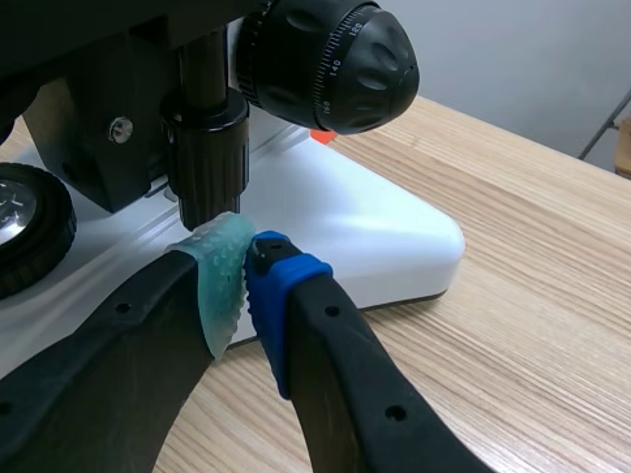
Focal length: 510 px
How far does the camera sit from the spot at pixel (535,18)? ~111.4 cm
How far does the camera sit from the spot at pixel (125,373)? ~8.0 cm
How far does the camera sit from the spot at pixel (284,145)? ~25.4 cm
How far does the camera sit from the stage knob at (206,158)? ~15.3 cm
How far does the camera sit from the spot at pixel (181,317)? ~10.0 cm
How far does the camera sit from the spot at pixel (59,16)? ~9.1 cm
